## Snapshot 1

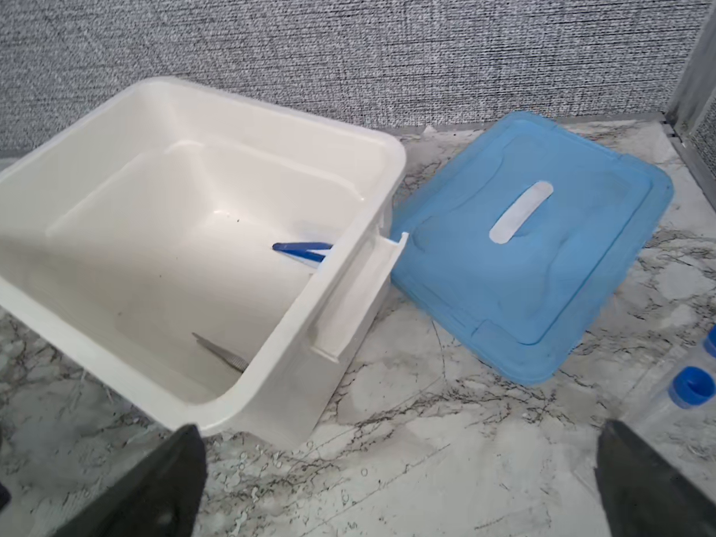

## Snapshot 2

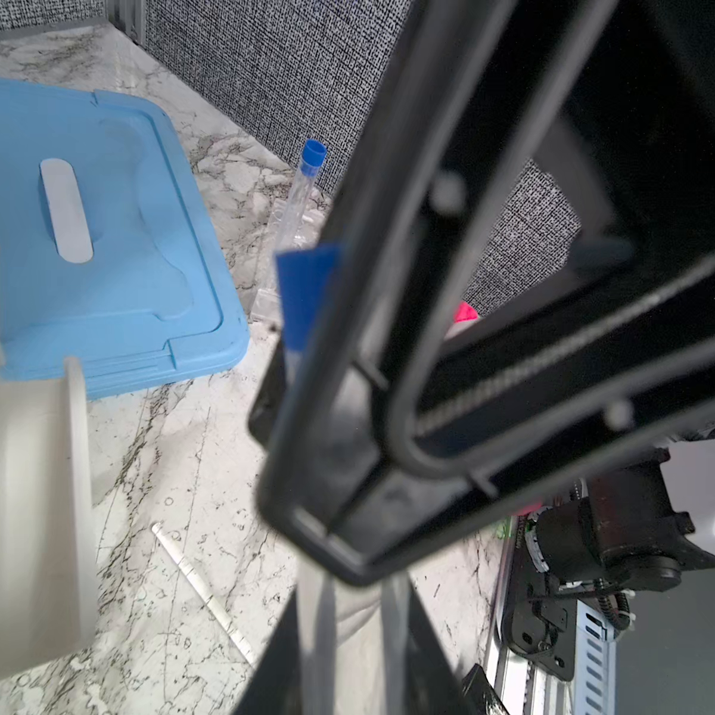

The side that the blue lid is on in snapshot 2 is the left.
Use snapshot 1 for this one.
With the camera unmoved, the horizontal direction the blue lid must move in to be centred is left.
